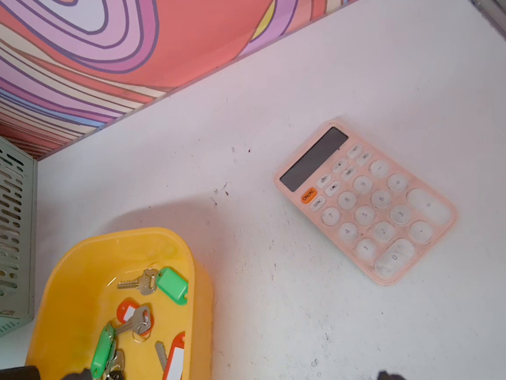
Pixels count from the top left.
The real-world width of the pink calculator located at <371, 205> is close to 9.0 centimetres.
